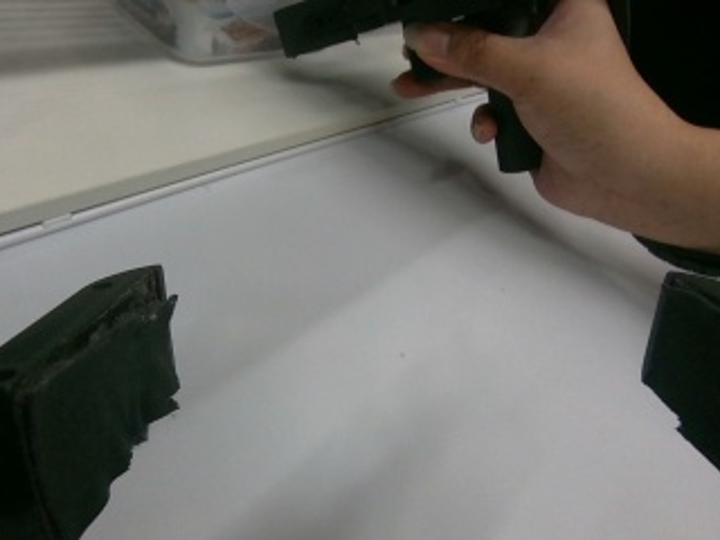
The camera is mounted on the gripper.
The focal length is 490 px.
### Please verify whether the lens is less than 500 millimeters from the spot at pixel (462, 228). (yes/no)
Yes

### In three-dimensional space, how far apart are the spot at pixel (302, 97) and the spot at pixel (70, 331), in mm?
233

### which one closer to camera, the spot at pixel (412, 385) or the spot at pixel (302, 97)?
spot at pixel (412, 385)

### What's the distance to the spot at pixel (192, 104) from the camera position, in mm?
234

